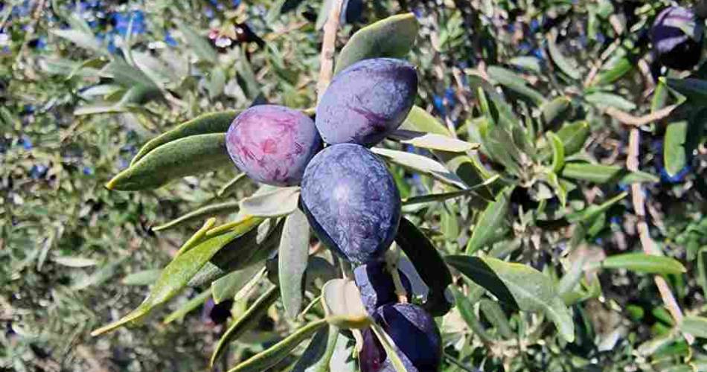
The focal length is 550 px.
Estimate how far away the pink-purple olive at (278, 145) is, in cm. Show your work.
Edges: (225, 144), (321, 144)
Physical size: about 2.0 cm
Size in the image = 321 - 225 = 96 px
Depth = focal length * physical size / size in the image = 550 * 2.0 / 96 = 11.5 cm
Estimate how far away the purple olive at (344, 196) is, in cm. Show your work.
Edges: (351, 143), (351, 263)
Physical size: about 2.4 cm
Size in the image = 263 - 143 = 120 px
Depth = focal length * physical size / size in the image = 550 * 2.4 / 120 = 11.0 cm
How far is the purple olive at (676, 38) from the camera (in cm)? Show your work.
Edges: (676, 5), (677, 70)
Physical size: about 2.7 cm
Size in the image = sqrt((677 - 676)^2 + (70 - 5)^2) = 65 px
Depth = focal length * physical size / size in the image = 550 * 2.7 / 65 = 22.8 cm
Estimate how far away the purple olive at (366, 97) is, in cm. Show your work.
Edges: (318, 103), (414, 103)
Physical size: about 2.1 cm
Size in the image = 414 - 318 = 96 px
Depth = focal length * physical size / size in the image = 550 * 2.1 / 96 = 12.0 cm
